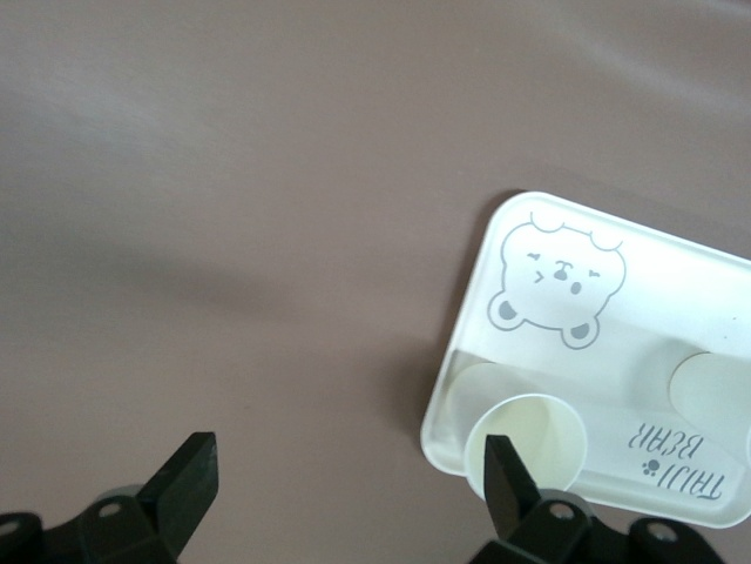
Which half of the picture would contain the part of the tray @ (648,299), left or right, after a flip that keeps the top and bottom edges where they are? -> left
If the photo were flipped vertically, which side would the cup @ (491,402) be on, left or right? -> right
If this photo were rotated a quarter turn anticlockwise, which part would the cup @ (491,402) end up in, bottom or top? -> top
